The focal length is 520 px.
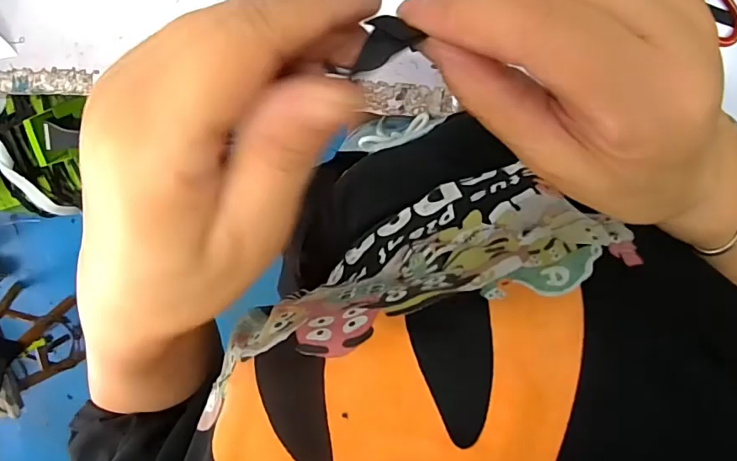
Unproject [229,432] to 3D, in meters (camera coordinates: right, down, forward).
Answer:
(-0.054, 0.084, 0.195)

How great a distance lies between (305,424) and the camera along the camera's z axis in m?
0.188

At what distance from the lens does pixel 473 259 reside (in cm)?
21.1

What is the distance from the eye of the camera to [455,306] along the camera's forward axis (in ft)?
0.616

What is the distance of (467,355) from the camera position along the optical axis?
179 millimetres

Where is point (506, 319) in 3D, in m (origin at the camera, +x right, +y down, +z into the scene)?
(0.049, 0.031, 0.176)

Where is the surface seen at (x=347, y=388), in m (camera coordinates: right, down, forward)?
(-0.007, 0.060, 0.189)

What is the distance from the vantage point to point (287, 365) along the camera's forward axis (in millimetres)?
200

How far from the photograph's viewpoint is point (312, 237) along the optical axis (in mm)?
373

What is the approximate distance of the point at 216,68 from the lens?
111 mm

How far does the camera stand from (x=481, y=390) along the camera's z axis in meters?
0.174

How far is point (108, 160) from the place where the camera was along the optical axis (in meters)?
0.114
